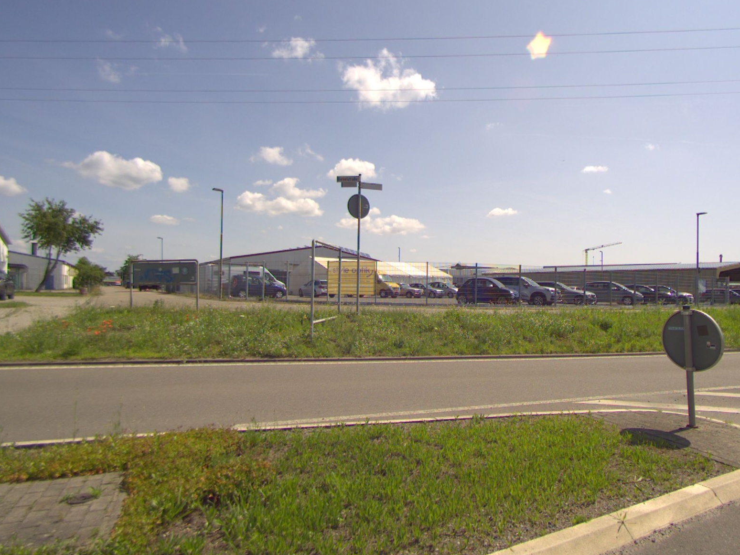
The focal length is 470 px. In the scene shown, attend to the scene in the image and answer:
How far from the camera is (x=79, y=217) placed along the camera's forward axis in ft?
136

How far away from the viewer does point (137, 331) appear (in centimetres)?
926

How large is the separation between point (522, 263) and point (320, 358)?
1777cm

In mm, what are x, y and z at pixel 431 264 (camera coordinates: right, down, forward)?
(7395, -1456, 55312)

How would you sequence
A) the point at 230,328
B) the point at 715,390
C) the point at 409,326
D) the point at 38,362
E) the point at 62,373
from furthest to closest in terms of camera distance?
the point at 409,326 → the point at 230,328 → the point at 38,362 → the point at 62,373 → the point at 715,390

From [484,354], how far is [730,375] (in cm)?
428

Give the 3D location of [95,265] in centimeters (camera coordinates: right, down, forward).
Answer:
(-2486, -101, 4483)

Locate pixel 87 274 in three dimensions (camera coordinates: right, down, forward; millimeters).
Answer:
(-24812, -252, 43418)

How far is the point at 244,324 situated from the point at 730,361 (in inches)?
399

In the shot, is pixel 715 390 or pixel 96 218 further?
pixel 96 218

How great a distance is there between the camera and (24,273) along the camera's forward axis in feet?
235

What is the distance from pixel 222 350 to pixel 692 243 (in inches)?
1363

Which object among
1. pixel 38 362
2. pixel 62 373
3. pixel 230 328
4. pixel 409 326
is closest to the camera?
pixel 62 373

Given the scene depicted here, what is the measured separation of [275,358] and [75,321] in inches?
203

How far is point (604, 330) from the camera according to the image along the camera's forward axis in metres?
10.7

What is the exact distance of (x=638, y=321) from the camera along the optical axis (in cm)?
1229

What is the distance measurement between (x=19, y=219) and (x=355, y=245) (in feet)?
127

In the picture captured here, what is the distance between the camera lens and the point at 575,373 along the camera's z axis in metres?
7.76

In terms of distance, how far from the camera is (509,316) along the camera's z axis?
37.9ft

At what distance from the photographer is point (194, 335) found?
370 inches

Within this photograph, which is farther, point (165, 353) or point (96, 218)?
point (96, 218)

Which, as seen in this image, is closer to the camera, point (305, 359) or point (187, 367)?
point (187, 367)

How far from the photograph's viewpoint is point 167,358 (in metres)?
8.46
